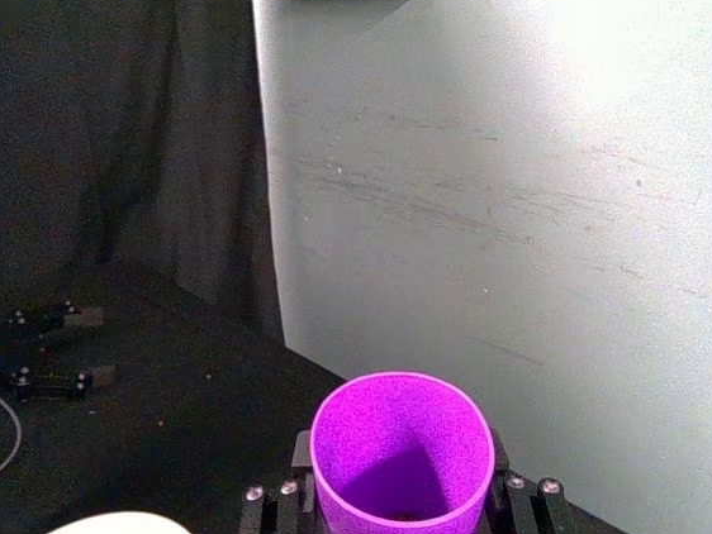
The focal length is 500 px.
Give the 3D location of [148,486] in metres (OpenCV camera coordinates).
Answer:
(-0.189, 0.201, 0.456)

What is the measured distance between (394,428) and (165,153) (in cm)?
88.8

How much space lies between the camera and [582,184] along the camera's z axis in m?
0.65

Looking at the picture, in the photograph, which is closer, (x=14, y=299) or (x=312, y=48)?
(x=14, y=299)

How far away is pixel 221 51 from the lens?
35.41 inches

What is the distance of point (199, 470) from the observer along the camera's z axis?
47.6cm

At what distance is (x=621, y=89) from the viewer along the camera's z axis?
593mm

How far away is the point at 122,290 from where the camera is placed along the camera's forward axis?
81.9 centimetres

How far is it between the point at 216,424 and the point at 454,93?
557mm

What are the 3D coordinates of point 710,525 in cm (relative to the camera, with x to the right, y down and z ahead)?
(47.8, 35.0, 66.2)

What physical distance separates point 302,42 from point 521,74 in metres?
0.43

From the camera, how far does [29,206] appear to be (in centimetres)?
81.1

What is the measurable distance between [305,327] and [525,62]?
2.305ft

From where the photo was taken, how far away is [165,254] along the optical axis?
3.234 ft

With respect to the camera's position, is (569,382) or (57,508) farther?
(569,382)

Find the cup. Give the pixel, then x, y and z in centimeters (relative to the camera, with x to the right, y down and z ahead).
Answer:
(402, 448), at (1.5, 6.0, 16.3)

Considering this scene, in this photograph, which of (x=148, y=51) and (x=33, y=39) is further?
(x=148, y=51)

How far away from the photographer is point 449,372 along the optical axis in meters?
0.88
